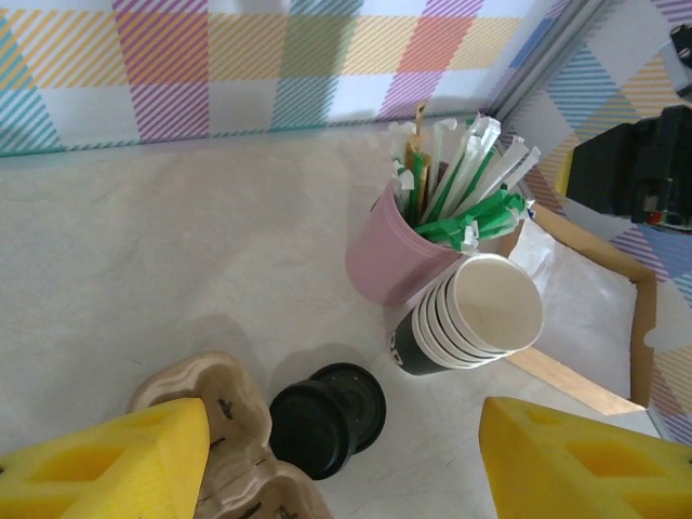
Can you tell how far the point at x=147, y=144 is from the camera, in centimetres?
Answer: Roughly 55.3 cm from the viewpoint.
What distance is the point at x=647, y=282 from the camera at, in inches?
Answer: It's 23.8 in away.
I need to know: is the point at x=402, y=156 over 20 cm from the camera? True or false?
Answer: True.
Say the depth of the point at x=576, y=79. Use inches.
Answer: Around 25.3 in.
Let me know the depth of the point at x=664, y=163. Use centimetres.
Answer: It's about 23.7 cm away.
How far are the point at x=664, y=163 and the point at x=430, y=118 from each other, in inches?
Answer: About 20.5 in apart.
